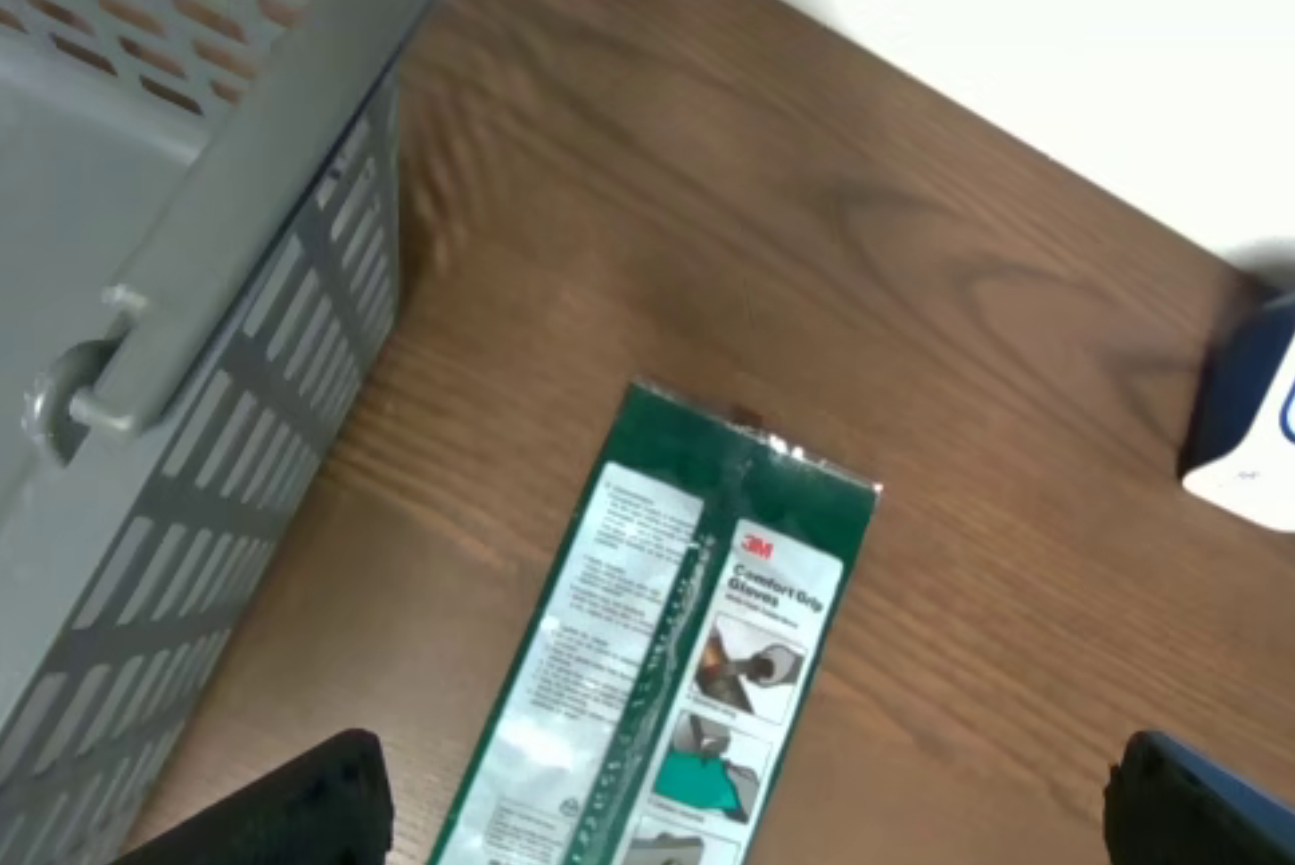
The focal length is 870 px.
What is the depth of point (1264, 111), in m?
0.44
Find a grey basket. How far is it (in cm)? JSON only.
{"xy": [191, 103], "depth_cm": 36.4}
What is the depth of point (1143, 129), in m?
0.48
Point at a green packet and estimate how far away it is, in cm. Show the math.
Location: (624, 767)
Edge pixels: (514, 663), (779, 770)
Apparent span = √((779 - 514)² + (770 - 663)²) = 286 px
Actual span ≈ 13.6 cm
Depth = focal length · actual span / apparent span = 870 · 13.6 / 286 = 41.4 cm
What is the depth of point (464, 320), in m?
0.43
